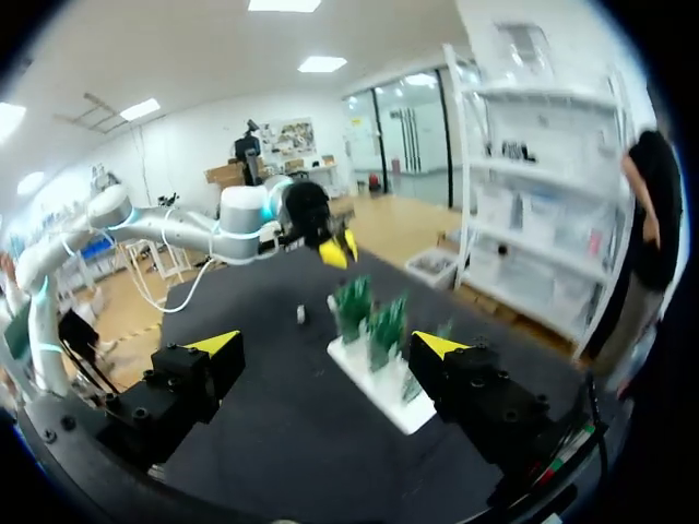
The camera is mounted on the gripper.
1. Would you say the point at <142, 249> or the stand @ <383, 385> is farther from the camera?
Checking the point at <142, 249> against the stand @ <383, 385>, the farther from the camera turns out to be the point at <142, 249>.
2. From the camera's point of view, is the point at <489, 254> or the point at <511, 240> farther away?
As for the point at <511, 240> and the point at <489, 254>, the farther away is the point at <489, 254>.
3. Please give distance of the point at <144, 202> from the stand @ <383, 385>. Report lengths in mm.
The segment joining the point at <144, 202> and the stand @ <383, 385> has a length of 4423 millimeters.
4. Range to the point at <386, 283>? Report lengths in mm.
The distance between the camera and the point at <386, 283> comes out to 580 millimeters.
